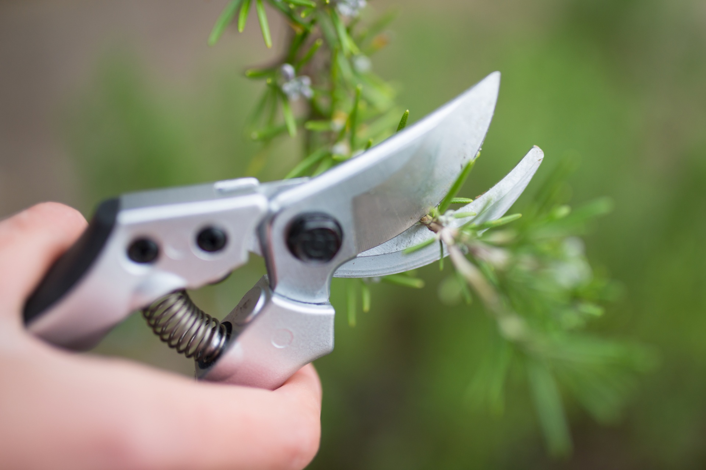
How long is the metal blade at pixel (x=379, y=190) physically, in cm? 7.9
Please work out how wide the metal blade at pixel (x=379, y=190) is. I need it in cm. 2.4
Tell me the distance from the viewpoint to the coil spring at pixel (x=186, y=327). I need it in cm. 16.6
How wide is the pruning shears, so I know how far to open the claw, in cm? 5.2
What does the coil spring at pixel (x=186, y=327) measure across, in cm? 1.3
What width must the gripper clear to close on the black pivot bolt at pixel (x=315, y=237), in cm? 1.5
